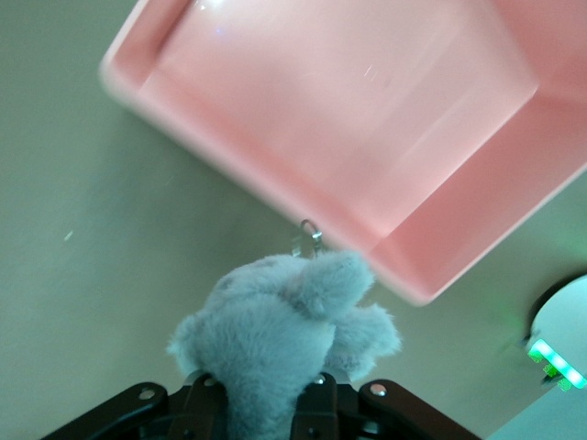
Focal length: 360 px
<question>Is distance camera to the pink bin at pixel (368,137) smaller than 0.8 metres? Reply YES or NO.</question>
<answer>YES</answer>
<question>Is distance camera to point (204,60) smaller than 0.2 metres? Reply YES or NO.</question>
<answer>NO</answer>
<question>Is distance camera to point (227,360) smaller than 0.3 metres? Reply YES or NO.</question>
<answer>YES</answer>
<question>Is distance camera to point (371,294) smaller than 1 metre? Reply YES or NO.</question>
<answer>YES</answer>
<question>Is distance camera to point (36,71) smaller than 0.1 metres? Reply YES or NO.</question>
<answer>NO</answer>
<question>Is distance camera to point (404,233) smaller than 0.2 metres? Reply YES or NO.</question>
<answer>NO</answer>
